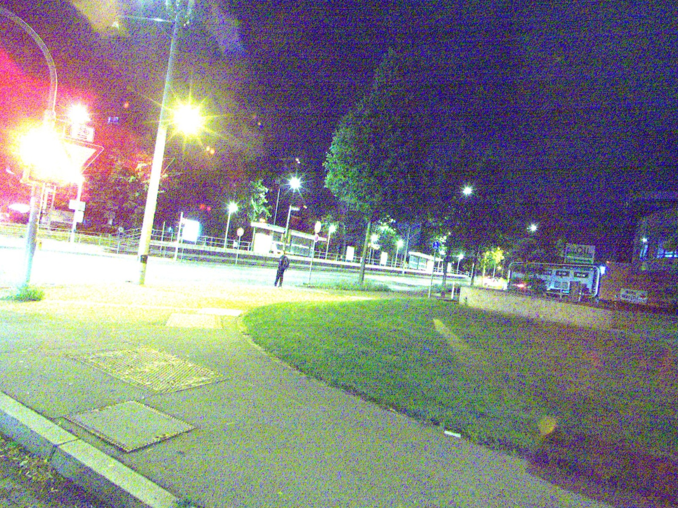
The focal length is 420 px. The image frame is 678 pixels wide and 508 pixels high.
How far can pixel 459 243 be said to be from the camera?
3730 centimetres

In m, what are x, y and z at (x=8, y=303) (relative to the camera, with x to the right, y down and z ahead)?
(-6.24, 0.91, 8.12)

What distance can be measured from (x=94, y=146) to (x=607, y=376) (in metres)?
10.3

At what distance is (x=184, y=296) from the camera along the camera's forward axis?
1162 centimetres

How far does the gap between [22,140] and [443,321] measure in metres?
51.4

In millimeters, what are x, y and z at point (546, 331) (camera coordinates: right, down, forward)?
(3247, 1172, 6415)

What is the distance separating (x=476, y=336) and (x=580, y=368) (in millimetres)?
1454

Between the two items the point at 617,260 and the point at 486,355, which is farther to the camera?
the point at 617,260

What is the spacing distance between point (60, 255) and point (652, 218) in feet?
193

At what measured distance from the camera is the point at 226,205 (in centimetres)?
5504

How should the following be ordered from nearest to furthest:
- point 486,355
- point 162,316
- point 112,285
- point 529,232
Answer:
1. point 486,355
2. point 162,316
3. point 112,285
4. point 529,232

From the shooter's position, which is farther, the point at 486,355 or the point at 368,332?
the point at 368,332

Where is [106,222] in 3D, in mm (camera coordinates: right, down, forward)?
(-34867, -4591, 64277)

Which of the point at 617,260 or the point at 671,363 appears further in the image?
the point at 617,260

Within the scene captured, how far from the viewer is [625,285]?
179ft

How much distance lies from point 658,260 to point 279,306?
172ft

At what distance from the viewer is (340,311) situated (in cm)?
874

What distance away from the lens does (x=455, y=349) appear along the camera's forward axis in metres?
5.82

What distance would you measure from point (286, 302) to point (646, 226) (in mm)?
55197

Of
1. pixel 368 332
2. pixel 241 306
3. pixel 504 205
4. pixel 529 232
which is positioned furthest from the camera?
pixel 529 232

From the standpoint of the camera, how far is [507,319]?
692 centimetres

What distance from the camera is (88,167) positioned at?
365 inches

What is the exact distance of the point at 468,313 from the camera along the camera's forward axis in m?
7.33
